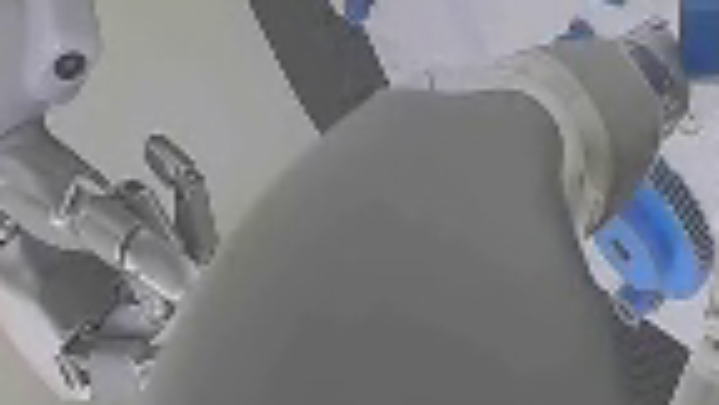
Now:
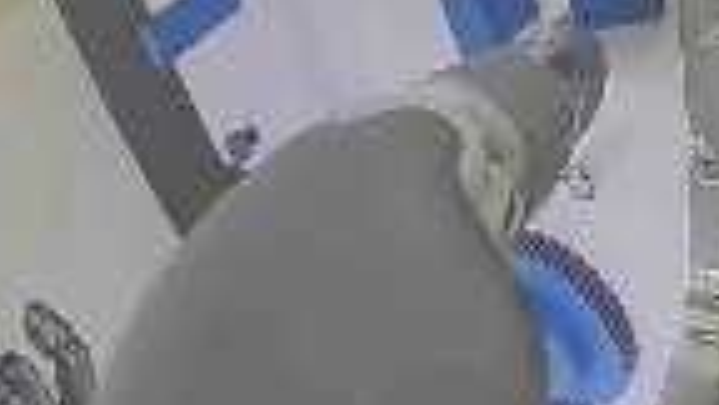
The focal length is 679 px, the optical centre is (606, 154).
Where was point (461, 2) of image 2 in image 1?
out of view
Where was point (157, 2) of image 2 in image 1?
out of view
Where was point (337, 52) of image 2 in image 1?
out of view
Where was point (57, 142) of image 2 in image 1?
out of view
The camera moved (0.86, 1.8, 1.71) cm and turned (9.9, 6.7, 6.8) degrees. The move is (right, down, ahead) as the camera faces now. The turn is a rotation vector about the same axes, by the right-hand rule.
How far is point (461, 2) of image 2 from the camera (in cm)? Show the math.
In image 1: out of view, so can't triangulate
Depth ≈ 14.9 cm
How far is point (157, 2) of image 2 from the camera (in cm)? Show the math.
In image 1: out of view, so can't triangulate
Depth ≈ 29.9 cm
